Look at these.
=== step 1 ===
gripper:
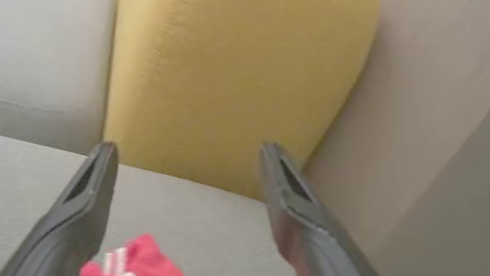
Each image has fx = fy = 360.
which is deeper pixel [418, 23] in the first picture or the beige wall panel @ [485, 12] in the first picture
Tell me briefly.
Pixel [418, 23] in the first picture is deeper.
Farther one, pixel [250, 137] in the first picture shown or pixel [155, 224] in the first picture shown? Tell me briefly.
Pixel [250, 137] in the first picture shown sits farther back.
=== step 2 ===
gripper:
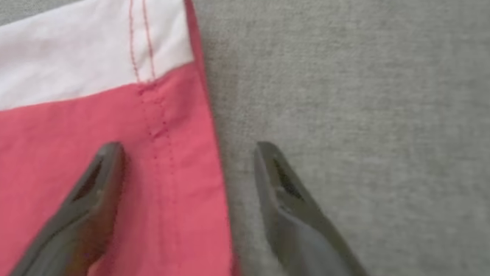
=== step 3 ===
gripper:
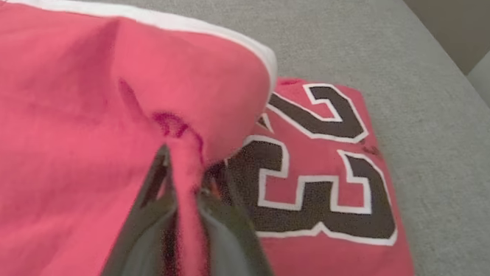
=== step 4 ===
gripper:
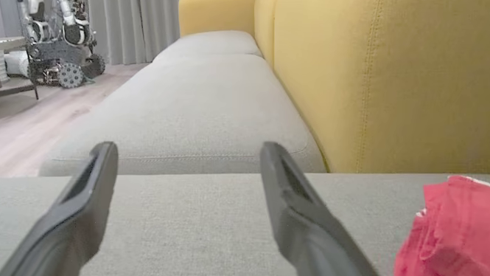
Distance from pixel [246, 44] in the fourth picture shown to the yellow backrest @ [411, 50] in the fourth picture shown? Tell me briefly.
I get 156.0 cm.
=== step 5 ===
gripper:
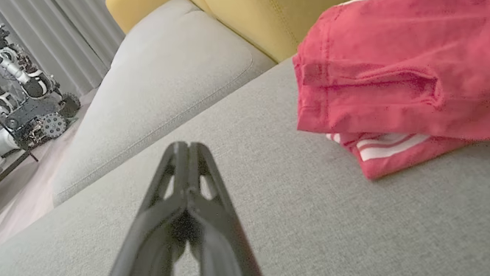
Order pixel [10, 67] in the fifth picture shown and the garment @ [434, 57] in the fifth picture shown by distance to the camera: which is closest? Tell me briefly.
That would be the garment @ [434, 57] in the fifth picture shown.
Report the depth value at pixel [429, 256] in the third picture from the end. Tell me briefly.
18.7 cm or so.
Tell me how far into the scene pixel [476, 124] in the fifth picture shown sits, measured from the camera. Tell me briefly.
Roughly 22.4 cm.
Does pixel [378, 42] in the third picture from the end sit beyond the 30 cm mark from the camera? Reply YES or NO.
NO
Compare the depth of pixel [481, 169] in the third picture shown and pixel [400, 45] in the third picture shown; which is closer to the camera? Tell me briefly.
Should be pixel [481, 169] in the third picture shown.
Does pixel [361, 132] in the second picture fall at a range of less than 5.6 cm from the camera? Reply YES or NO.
NO
